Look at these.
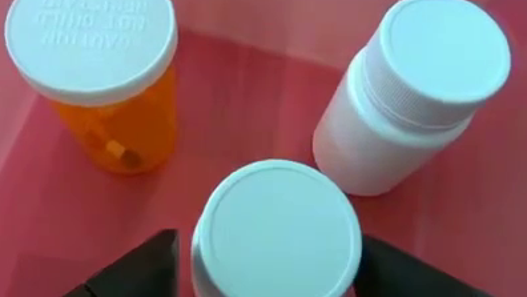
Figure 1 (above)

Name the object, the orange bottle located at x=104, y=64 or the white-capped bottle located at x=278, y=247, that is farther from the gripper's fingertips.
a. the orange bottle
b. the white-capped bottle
a. the orange bottle

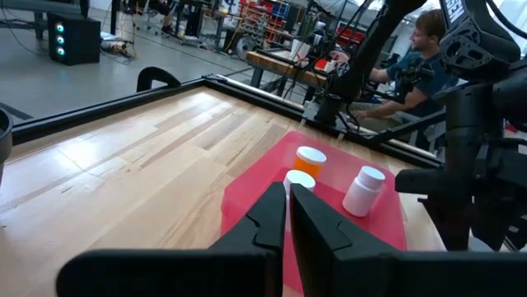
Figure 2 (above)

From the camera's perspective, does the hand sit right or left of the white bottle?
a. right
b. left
b. left

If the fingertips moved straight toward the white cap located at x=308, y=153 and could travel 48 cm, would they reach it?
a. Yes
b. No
a. Yes

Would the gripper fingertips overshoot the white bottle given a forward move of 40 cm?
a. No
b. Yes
b. Yes

